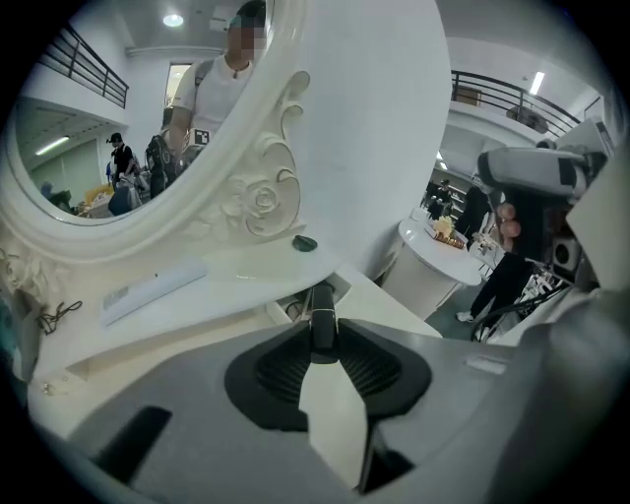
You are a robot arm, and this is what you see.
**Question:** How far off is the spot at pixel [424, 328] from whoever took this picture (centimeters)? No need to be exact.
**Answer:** 29 cm

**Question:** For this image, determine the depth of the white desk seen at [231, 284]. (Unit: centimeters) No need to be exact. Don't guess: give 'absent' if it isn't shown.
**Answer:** 20 cm

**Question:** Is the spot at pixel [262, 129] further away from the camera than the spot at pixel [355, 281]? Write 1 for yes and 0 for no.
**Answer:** 0

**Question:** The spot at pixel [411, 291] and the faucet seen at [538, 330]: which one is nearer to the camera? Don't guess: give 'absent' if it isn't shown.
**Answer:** absent

